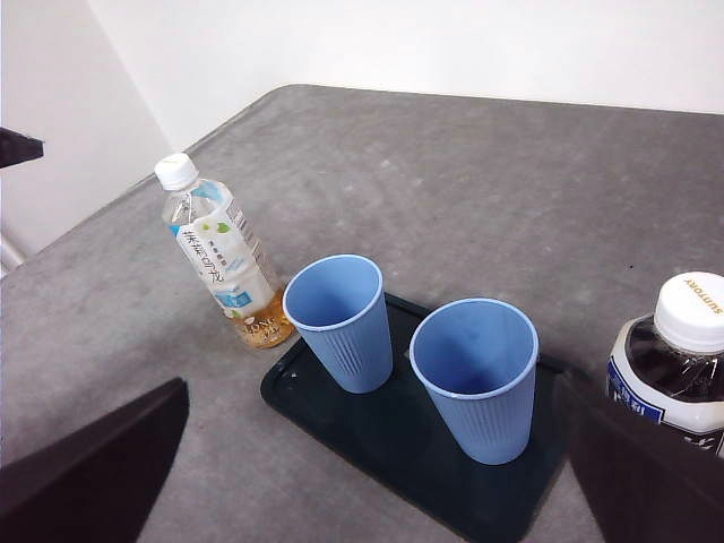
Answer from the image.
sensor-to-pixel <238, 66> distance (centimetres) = 108.6
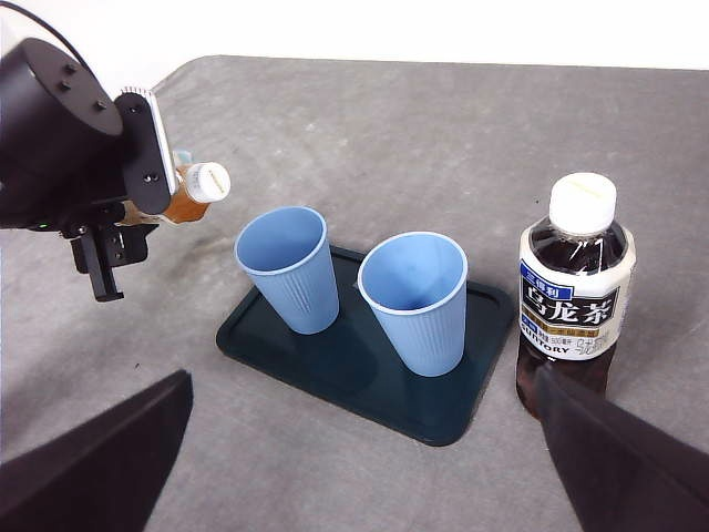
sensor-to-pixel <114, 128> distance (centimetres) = 29.8
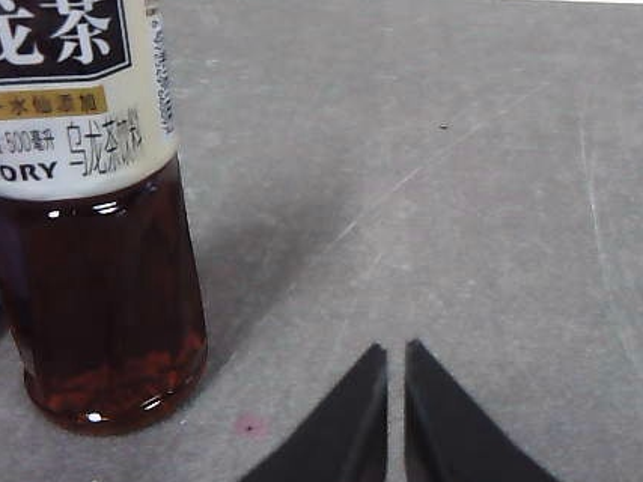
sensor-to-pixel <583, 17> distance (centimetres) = 63.6
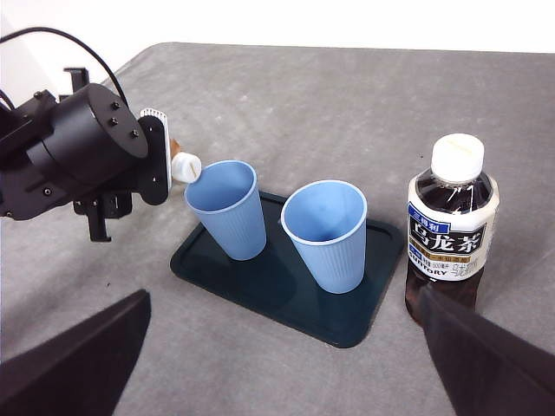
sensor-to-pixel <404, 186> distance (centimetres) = 51.3
